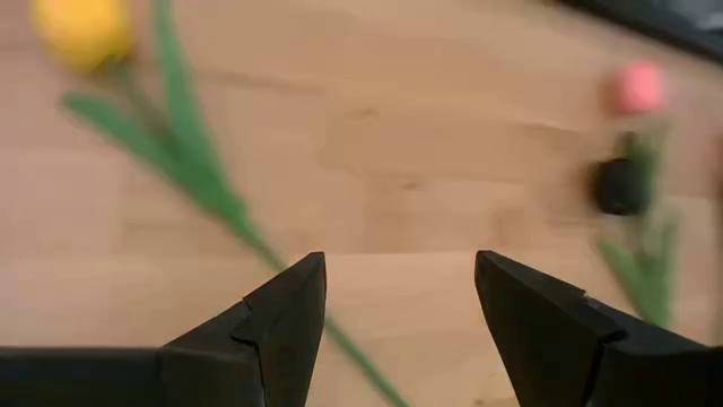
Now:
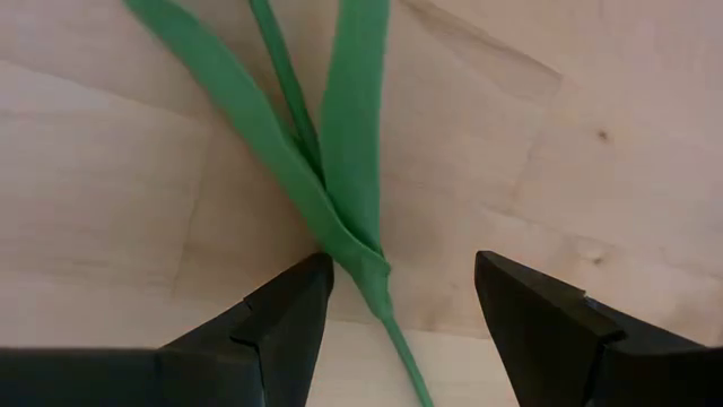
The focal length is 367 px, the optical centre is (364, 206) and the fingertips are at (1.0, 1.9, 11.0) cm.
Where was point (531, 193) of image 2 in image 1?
[331, 154]
